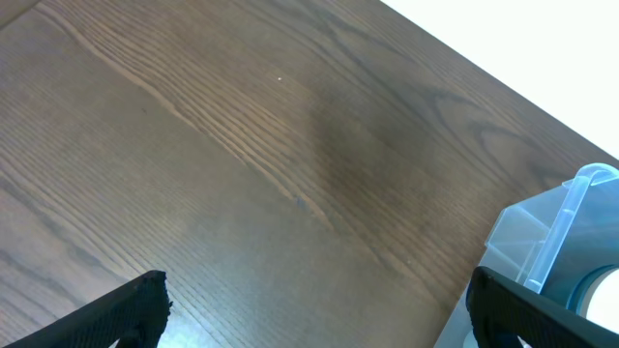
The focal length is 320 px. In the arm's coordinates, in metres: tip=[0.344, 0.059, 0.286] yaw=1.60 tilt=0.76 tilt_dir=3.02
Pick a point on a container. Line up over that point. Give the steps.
Container: at (553, 240)
Where the gripper would land: (272, 273)
Gap right in the image: about 0.253 m
Gap up in the image: about 0.034 m
Image right, in the arm's axes = (cos(yaw), sin(yaw)) = (cos(1.60), sin(1.60)) = (-0.029, 1.000)
Image up, in the arm's axes = (-sin(yaw), cos(yaw)) = (-1.000, -0.029)
Move = gap right * image right + gap up * image up = 0.253 * (-0.029, 1.000) + 0.034 * (-1.000, -0.029) = (-0.041, 0.252) m
Target = tip + move = (0.344, 0.059) + (-0.041, 0.252) = (0.303, 0.311) m
Distance to move = sqrt((-0.041)^2 + 0.252^2) = 0.255 m
Lined up before the move (within 0.02 m)? 0.255 >= 0.02, so no
